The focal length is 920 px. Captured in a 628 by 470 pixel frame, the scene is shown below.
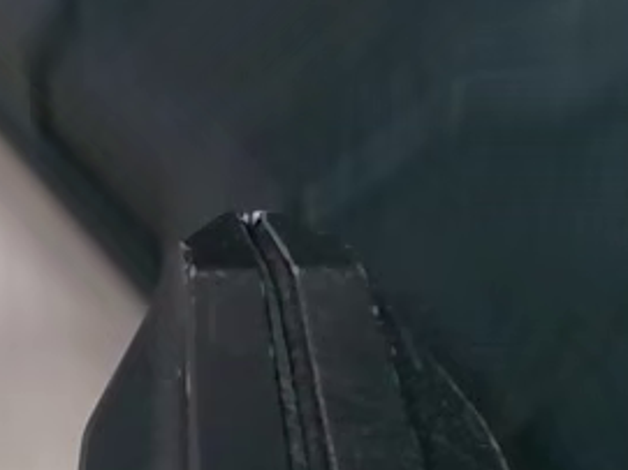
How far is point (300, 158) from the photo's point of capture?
4.33 inches

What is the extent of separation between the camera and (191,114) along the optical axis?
114 millimetres

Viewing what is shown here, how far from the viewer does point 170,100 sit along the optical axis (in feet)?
0.378

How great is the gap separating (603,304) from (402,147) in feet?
0.092

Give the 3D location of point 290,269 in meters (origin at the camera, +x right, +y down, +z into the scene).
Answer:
(-0.002, 0.003, 0.076)

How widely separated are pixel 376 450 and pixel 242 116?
0.197ft

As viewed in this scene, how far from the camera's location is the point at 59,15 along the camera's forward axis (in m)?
0.122

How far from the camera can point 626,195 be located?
0.109m

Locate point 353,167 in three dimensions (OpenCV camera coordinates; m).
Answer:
(0.004, -0.008, 0.109)

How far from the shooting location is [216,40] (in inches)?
4.71

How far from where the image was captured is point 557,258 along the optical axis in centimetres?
10.3

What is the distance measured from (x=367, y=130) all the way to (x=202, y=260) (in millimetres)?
42

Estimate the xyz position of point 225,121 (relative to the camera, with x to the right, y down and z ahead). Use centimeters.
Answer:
(-1.1, -1.4, 11.3)

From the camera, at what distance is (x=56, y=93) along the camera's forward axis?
120 mm

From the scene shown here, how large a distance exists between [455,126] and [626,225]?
0.022m

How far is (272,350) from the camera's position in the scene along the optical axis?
0.223 ft

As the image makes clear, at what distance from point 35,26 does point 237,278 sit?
2.63 inches

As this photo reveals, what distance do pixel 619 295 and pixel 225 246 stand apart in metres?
0.046
